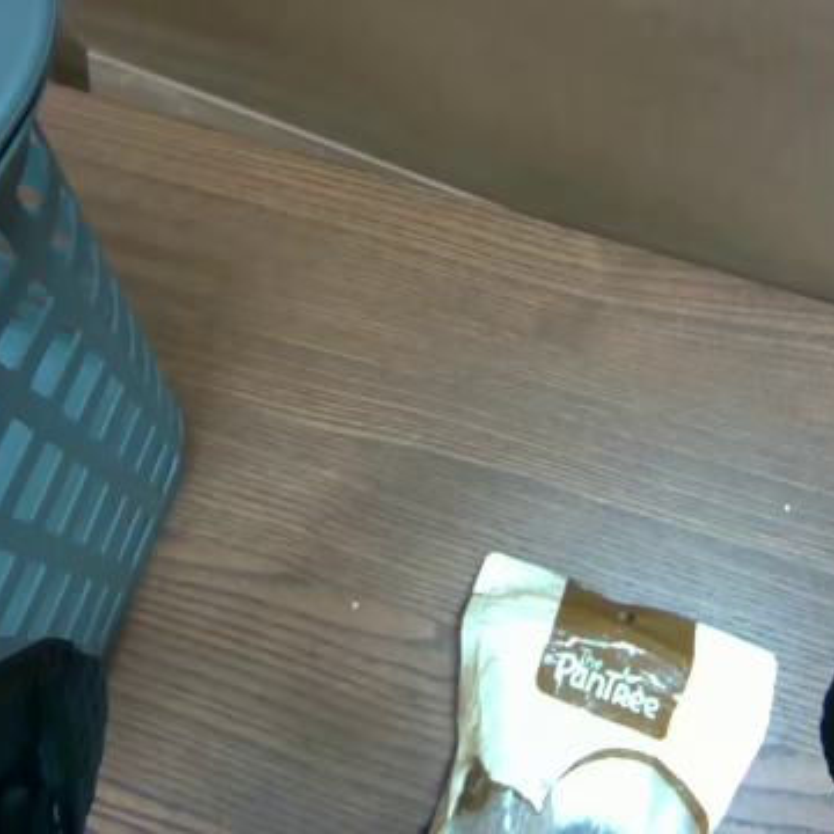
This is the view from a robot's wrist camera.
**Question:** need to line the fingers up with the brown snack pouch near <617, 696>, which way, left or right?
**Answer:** right

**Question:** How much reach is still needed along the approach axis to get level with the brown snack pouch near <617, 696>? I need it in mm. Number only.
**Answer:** 192

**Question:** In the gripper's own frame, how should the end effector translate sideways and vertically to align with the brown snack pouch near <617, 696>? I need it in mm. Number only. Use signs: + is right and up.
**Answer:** 77, -203

